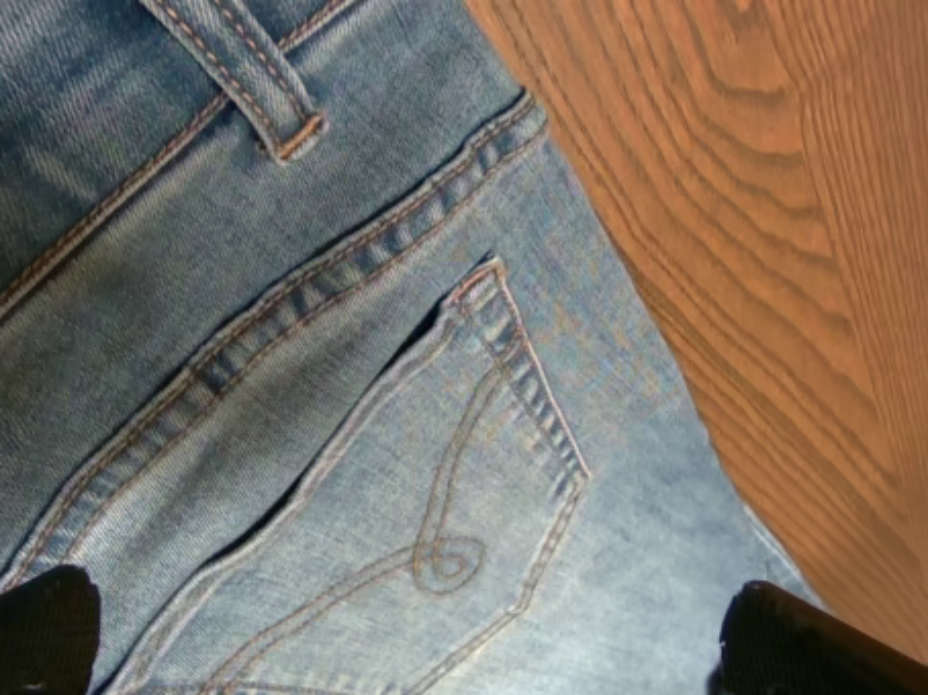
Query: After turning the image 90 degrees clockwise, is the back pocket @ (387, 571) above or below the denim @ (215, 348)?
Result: below
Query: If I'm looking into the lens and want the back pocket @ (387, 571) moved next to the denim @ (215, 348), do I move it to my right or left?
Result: right
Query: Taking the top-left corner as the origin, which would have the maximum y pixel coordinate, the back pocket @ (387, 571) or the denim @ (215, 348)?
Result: the back pocket
